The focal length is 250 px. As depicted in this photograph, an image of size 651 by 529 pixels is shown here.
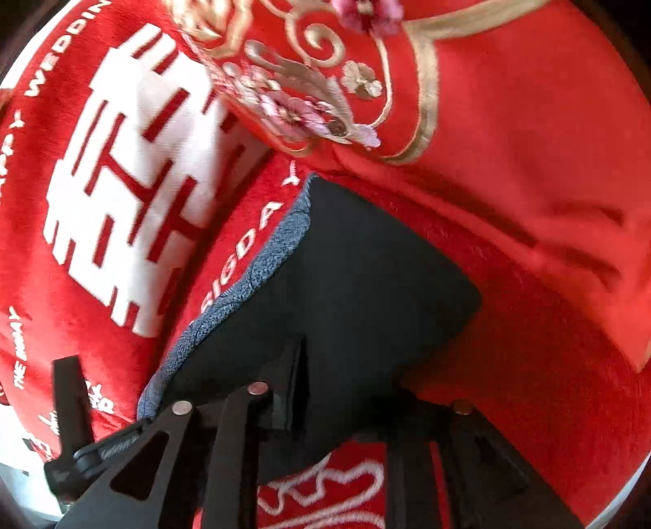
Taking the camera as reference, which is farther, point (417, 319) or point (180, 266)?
point (180, 266)

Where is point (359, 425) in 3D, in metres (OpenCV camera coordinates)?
(0.016, 0.062, 0.090)

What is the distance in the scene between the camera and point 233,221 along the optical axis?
0.926 feet

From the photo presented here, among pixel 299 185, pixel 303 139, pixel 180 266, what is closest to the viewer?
pixel 303 139

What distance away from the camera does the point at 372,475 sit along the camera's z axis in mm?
99

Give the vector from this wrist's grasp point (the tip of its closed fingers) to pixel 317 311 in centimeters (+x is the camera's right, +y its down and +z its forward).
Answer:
(-0.3, -1.8, 0.8)

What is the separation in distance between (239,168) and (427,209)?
0.253 metres

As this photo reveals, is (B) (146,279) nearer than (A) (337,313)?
No

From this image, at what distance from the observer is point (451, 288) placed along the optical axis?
10.6 cm

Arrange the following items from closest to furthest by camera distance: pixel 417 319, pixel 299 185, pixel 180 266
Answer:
1. pixel 417 319
2. pixel 299 185
3. pixel 180 266

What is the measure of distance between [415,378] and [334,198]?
117 millimetres

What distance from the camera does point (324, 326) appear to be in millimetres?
128

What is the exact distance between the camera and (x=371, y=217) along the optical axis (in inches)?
5.44

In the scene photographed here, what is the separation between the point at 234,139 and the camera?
0.262 metres

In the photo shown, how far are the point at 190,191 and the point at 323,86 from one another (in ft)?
0.803

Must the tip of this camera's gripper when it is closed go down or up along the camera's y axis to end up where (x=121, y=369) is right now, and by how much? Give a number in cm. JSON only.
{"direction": "down", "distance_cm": 12.3}

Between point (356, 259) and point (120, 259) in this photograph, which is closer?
point (356, 259)

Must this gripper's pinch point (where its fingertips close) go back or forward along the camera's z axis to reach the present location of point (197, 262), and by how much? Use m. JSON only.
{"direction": "forward", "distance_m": 0.188}

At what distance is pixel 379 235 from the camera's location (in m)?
0.132

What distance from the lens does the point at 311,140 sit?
0.147 meters

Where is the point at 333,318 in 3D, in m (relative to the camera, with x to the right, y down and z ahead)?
(0.006, 0.021, 0.129)

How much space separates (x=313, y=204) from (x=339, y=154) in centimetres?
3.9

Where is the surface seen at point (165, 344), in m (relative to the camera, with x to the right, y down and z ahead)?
(-0.253, 0.109, 0.342)

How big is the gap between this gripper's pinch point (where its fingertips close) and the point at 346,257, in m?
0.050

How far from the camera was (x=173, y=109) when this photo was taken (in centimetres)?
21.2

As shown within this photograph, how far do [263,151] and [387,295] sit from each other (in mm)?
271

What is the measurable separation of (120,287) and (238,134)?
257 mm
